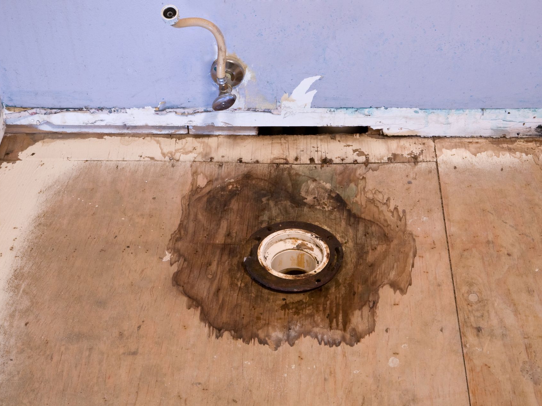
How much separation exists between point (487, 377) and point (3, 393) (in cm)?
85

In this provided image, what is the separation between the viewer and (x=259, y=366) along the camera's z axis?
970 millimetres

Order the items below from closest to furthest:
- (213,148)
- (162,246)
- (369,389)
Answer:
(369,389) < (162,246) < (213,148)

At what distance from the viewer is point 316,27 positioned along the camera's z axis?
1220mm

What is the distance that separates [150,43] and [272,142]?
0.38m

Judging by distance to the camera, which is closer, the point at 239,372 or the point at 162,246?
the point at 239,372

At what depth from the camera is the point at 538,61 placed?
1.25m

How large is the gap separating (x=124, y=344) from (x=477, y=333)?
66cm

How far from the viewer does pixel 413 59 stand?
126 cm

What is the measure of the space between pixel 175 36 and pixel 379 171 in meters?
0.58

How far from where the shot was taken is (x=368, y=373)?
955mm

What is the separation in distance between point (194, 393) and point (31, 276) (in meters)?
0.43

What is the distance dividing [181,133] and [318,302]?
0.62 meters

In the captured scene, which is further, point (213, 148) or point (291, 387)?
point (213, 148)

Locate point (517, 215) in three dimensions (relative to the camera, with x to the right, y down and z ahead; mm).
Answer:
(548, 27, 1192)

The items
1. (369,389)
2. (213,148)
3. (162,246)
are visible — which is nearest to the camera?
(369,389)

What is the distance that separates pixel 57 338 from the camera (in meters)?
1.01

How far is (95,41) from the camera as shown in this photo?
1.26 m

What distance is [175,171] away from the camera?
1.32 m

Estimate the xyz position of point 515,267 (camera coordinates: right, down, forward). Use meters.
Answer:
(0.50, 0.13, 1.10)

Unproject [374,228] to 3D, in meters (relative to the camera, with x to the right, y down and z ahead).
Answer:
(0.23, 0.06, 1.18)

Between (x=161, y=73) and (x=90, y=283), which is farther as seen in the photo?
(x=161, y=73)

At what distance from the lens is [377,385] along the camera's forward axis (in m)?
0.94
